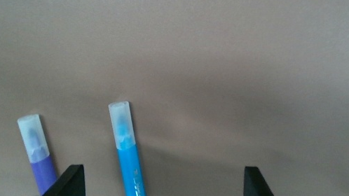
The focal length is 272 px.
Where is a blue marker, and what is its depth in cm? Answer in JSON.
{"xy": [132, 169], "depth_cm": 21.6}
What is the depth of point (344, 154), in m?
0.220
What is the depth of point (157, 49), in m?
0.205
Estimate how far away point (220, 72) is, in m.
0.207
